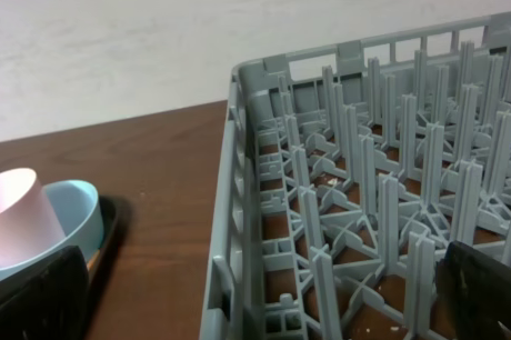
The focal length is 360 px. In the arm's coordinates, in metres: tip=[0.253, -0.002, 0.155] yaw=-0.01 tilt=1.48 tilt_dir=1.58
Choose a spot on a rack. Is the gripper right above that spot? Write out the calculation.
Rack: at (350, 168)
Where the gripper would land: below the image
Error right in the image ≈ 0.064 m
Error up in the image ≈ 0.232 m
Image right, in the arm's axes = (cos(yaw), sin(yaw)) = (cos(-0.01), sin(-0.01)) = (1.000, -0.010)
Image up, in the arm's axes = (-sin(yaw), cos(yaw)) = (0.010, 1.000)
Move = error right × image right + error up × image up = 0.064 × (1.000, -0.010) + 0.232 × (0.010, 1.000) = (0.066, 0.231) m
Goal = tip + move = (0.253, -0.002) + (0.066, 0.231) = (0.319, 0.229) m
Length of the move = √(0.066² + 0.231²) = 0.240 m
Lined up (within 0.02 m)? 0.240 ≥ 0.02, so no
